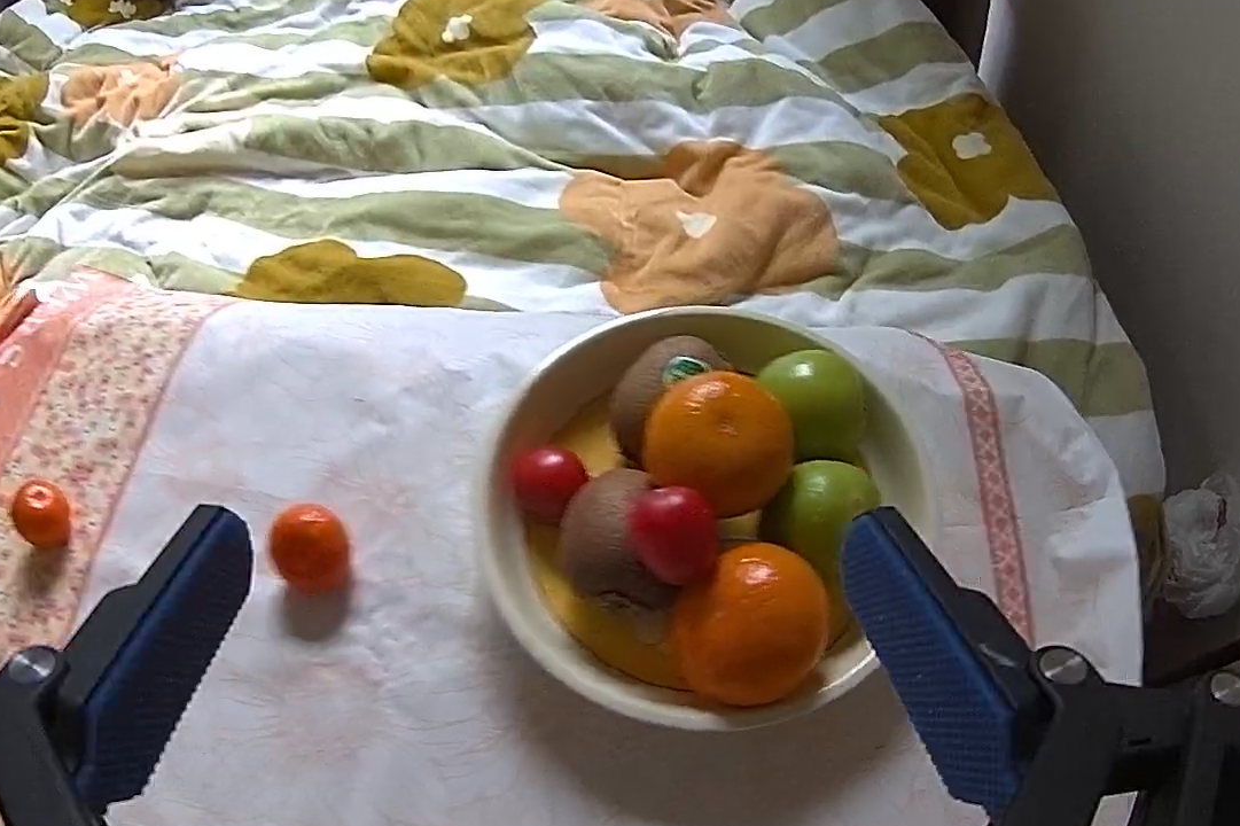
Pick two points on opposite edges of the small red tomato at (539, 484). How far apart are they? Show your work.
Physical span ≈ 3.2 cm
Endpoints: (522, 509), (566, 449)
Span in pixels = √((566 − 522)² + (509 − 449)²) = 74 px
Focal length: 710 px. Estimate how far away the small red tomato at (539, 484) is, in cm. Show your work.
Distance = focal length × physical span ÷ span in pixels = 710 × 3.2 ÷ 74 = 30.7 cm
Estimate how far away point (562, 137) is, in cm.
77.8
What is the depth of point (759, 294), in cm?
63.4
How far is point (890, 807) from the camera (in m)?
0.203
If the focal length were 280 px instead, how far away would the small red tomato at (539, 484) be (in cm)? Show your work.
Distance = focal length × physical span ÷ span in pixels = 280 × 3.2 ÷ 74 = 12.1 cm
